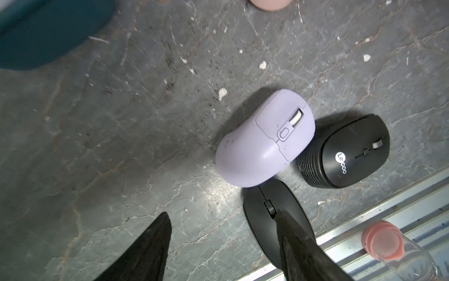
Q: What's the planar correction from the current tool axis to the black mouse at pixel x=346, y=151? Reply in plain English.
A: Approximately 4.6 in to the right and 0.3 in up.
Q: In the direction the gripper is pointing, how far off is the black mouse at pixel x=346, y=151? Reply in plain English.
A: It's 2.5 in.
Q: How far do I shift left or right to line up with the purple mouse at pixel x=269, y=141? Reply in plain English.
A: Roughly 1.6 in to the right.
